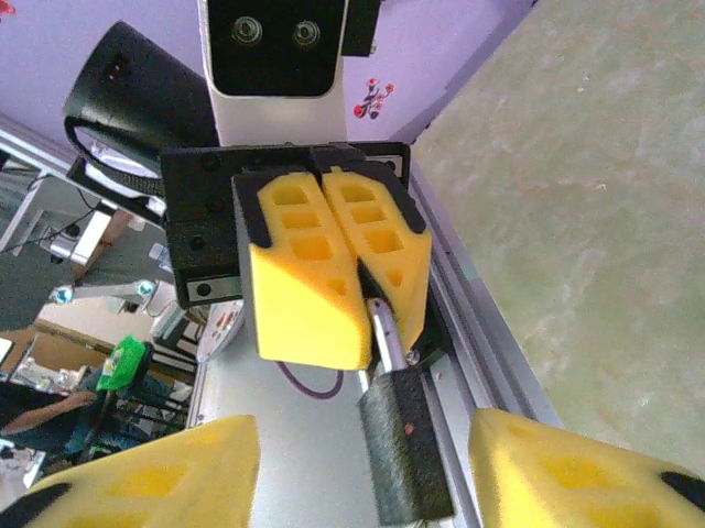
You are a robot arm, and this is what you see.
- Which of these is closer to the viewer: the spot at pixel 20,26 or the key located at 404,451?
- The key located at 404,451.
- Guess how far the spot at pixel 228,274 is from the lens. (in centimetres)
- The depth is 17.5 cm.
- what is distance of the spot at pixel 46,146 to the camera
(in centimetres)
- Its depth is about 64.6 cm.
- If I drew a straight line from the spot at pixel 228,274 to the key located at 404,451, how long would it be, in centimetres?
- Roughly 11.7 cm.
- What depth would a depth sensor at the camera report for the spot at pixel 505,223, in centimetres?
- It's 38.3 cm away.
